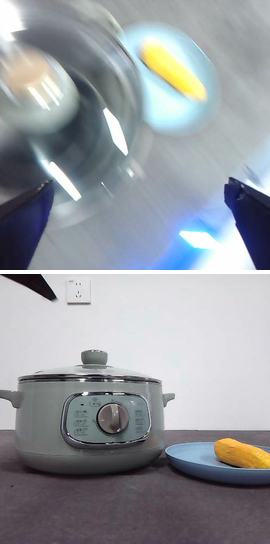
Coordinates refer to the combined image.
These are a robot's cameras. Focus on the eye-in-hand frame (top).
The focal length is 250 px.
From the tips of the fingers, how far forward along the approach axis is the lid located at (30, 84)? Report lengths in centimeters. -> 9.8cm
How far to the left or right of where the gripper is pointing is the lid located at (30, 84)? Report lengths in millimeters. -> left: 91mm
